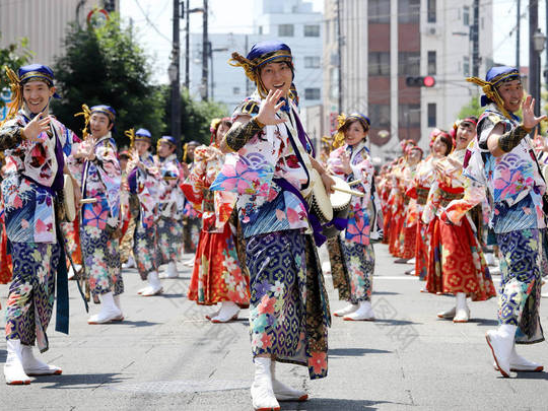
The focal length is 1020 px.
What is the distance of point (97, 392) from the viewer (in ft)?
19.5

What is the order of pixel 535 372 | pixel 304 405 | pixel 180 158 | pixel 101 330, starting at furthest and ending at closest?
pixel 180 158 → pixel 101 330 → pixel 535 372 → pixel 304 405

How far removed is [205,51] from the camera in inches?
1759

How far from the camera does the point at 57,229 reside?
6787 mm

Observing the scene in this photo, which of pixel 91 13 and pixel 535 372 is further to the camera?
pixel 91 13

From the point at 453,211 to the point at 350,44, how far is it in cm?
6363

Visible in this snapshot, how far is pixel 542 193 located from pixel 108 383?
302 cm

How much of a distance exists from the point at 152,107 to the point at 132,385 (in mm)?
23753

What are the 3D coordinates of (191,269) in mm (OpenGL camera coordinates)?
(-1366, -1056, -16908)

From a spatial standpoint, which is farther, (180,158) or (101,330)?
(180,158)

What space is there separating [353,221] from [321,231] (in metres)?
4.12

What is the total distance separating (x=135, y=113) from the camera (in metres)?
28.8

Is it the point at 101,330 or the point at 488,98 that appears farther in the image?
the point at 101,330

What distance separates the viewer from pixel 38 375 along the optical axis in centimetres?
658

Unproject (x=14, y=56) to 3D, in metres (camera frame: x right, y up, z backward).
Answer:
(-5.19, 2.99, -20.51)

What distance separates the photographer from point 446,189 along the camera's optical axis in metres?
9.88

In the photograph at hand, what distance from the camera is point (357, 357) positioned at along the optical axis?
286 inches

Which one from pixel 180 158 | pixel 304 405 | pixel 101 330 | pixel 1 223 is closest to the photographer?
pixel 304 405

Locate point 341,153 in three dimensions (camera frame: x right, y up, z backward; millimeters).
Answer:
(540, 414, -8187)

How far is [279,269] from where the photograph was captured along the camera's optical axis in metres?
5.39

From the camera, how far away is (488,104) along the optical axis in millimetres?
6862

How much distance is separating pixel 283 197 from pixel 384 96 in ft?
203

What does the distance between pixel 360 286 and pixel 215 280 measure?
1.42 m
